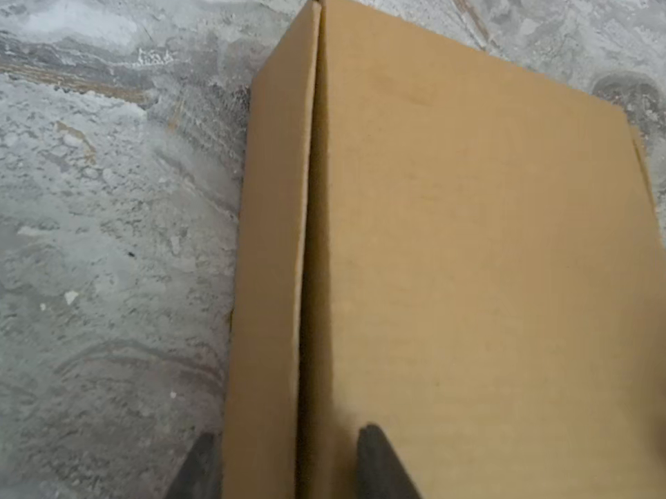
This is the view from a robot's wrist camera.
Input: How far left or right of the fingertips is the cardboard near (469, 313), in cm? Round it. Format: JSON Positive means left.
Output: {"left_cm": -5}
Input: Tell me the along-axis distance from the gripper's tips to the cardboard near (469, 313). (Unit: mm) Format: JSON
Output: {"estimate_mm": 30}
